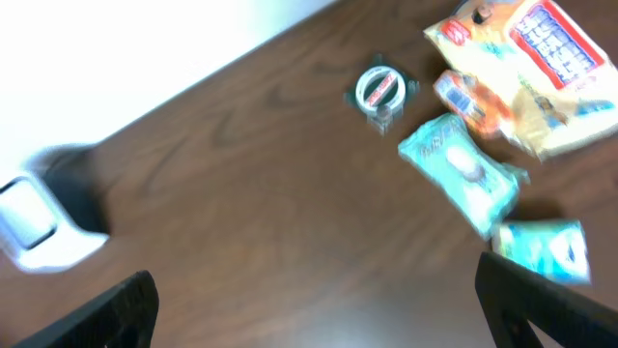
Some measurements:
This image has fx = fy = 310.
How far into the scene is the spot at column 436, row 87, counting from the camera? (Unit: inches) About 13.3 in.
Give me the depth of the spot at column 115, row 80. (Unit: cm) The spot at column 115, row 80 sits about 38.1 cm away.
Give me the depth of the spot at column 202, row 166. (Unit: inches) 17.1 in.
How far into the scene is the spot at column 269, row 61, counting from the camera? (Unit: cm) The camera is 43.1 cm from the spot at column 269, row 61.
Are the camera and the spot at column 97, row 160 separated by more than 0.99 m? no
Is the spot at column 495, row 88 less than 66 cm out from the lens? yes
